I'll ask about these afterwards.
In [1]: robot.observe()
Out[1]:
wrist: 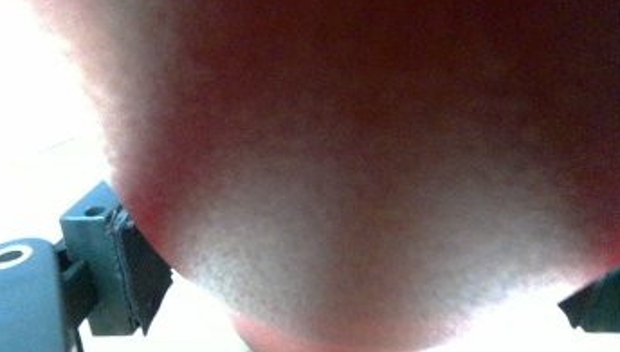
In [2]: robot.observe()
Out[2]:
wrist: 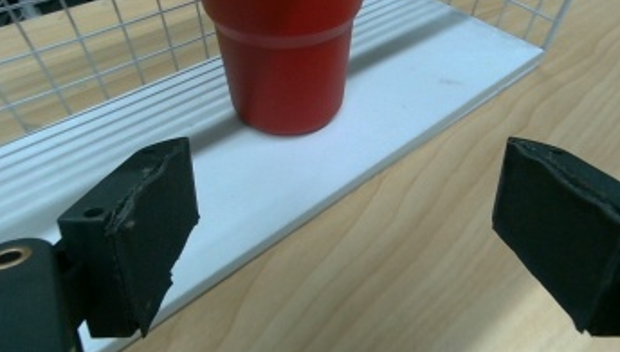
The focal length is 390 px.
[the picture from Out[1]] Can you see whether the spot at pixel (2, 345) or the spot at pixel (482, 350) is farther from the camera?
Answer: spot at pixel (482, 350)
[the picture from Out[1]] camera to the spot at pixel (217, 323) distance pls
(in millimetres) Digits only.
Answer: 121
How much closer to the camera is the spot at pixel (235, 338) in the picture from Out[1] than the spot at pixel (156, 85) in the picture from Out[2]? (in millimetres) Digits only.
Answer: 151
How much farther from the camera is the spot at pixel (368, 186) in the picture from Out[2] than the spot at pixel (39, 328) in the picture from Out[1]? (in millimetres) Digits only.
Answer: 174
